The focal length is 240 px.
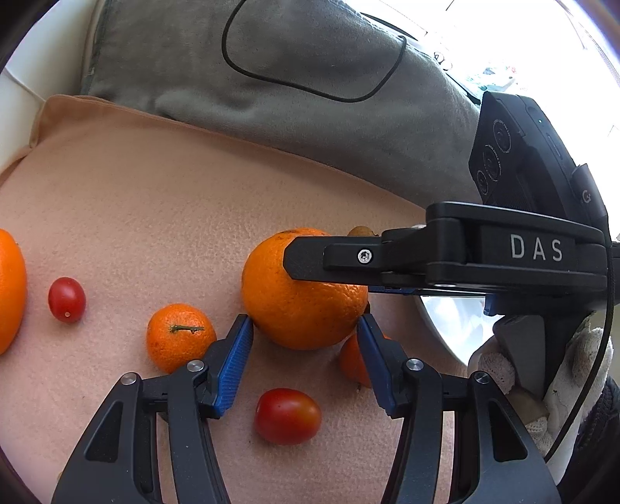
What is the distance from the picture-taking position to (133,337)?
0.321 feet

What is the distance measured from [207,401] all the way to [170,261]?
10.0 cm

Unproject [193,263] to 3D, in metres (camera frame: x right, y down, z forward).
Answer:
(-0.072, 0.003, 0.141)

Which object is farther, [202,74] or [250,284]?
[202,74]

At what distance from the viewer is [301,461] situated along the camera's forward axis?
9.4cm

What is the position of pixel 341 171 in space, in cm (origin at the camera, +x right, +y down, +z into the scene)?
(4.2, -10.2, 26.7)

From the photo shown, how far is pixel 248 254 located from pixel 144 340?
91 mm

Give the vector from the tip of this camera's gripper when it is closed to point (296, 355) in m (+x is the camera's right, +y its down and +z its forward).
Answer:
(-0.005, 0.024, 0.005)

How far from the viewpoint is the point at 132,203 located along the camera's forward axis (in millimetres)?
140

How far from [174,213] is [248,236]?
5.9 centimetres

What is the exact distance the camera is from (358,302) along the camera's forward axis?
113 millimetres

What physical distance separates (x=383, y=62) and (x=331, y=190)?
152 mm

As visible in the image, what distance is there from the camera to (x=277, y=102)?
0.641 ft

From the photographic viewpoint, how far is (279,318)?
0.10m

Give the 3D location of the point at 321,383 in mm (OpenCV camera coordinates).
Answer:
(10, 76, 130)

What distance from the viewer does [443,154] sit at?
23.2cm

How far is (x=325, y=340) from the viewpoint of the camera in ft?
0.36

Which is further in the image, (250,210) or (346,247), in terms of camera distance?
(250,210)

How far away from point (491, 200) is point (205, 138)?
10.23 inches

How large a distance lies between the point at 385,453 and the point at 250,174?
25.3cm

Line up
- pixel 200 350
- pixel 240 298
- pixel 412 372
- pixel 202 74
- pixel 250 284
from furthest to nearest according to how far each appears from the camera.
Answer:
1. pixel 202 74
2. pixel 240 298
3. pixel 250 284
4. pixel 200 350
5. pixel 412 372

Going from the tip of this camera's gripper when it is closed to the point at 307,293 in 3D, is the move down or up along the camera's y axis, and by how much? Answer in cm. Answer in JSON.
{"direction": "up", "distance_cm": 1.9}

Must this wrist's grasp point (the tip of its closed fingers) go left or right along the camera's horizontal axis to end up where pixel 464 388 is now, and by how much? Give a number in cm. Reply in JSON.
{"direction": "right", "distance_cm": 5.5}

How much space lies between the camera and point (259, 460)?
0.09m

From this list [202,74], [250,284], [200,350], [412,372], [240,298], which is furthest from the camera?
[202,74]

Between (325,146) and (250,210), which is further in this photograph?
(325,146)

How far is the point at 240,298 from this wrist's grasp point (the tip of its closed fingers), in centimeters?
4.3
